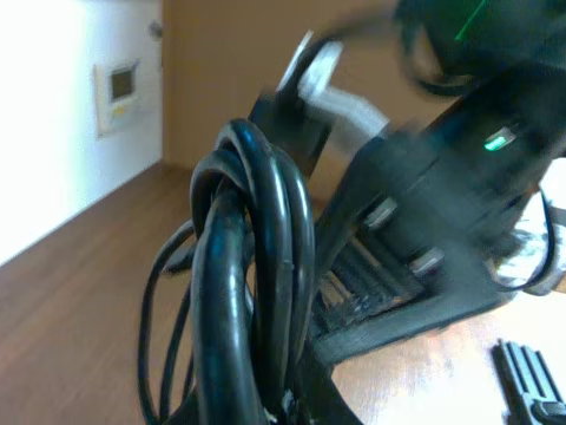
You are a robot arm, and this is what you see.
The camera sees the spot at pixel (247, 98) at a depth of 879 mm.
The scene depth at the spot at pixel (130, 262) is 618 mm.
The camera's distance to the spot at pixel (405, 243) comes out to 127 mm.
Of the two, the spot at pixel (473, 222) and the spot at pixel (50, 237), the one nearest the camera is the spot at pixel (473, 222).
